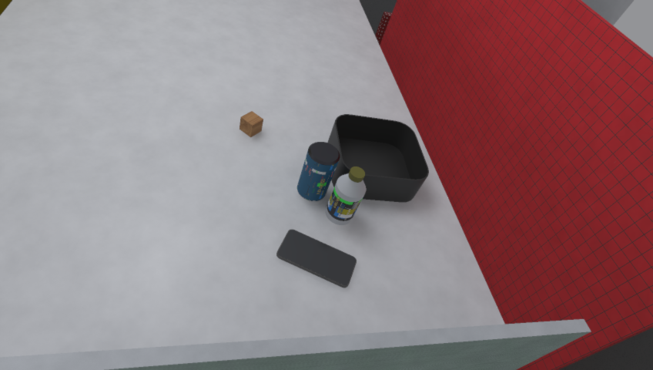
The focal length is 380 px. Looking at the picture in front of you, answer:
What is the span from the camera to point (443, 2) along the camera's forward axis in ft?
5.303

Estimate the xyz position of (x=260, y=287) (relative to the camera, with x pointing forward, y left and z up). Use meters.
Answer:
(0.677, 0.116, -0.179)

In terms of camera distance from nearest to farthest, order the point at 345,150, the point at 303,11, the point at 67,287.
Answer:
the point at 67,287
the point at 345,150
the point at 303,11

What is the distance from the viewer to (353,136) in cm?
100.1

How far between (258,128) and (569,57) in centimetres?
84.3

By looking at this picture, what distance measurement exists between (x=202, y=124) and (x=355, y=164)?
376 millimetres

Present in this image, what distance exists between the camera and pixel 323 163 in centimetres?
74.9

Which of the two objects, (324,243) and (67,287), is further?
(324,243)

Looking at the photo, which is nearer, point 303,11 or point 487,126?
point 487,126

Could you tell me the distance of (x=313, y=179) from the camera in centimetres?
78.4

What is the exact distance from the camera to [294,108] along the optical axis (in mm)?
1037

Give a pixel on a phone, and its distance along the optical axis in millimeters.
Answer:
[317,257], 736 millimeters

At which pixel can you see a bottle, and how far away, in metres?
(346, 196), 0.748 metres

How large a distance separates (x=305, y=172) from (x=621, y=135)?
2.408 ft

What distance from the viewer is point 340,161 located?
2.748ft

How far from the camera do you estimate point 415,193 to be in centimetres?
89.5

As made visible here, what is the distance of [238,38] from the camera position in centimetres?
119.8

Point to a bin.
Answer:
[380, 156]

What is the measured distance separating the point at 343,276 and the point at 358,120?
41.2cm

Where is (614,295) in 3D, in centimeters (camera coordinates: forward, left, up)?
(88.3, -66.0, -25.4)

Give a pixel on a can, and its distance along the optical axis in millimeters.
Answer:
(317, 170), 763 millimeters
